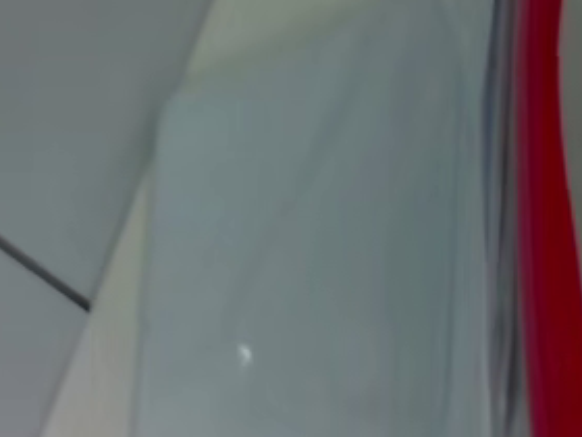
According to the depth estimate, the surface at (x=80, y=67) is 444mm from the camera.
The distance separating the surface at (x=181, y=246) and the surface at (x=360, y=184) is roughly 72mm.
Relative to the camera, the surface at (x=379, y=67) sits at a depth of 428mm.
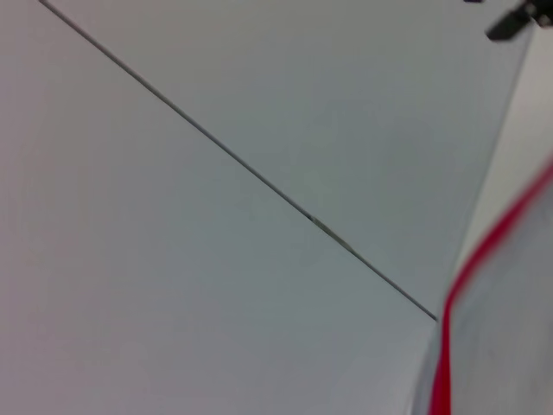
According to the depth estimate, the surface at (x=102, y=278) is 324mm from the camera.
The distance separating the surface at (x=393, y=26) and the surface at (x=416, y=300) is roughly 255mm.
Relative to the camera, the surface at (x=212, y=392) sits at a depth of 359mm.
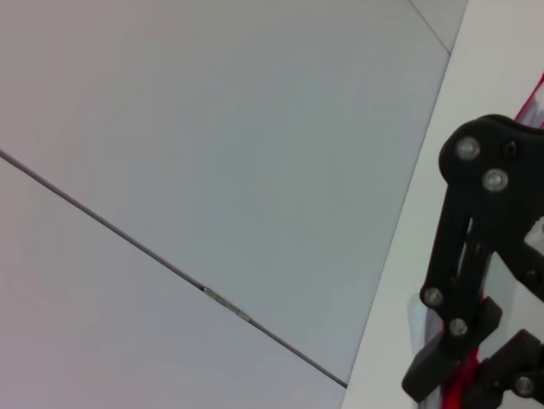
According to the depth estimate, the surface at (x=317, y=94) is 509mm from the camera.
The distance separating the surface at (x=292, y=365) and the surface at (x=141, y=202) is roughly 181mm.
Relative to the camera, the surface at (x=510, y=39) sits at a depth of 618mm.
